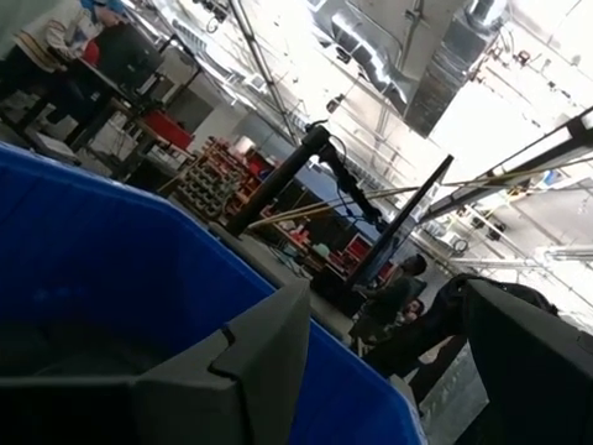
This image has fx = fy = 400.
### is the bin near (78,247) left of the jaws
Yes.

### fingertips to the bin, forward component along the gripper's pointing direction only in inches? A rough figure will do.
11 inches.

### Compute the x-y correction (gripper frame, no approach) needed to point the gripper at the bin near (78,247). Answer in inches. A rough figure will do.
12 inches left, 4 inches down.

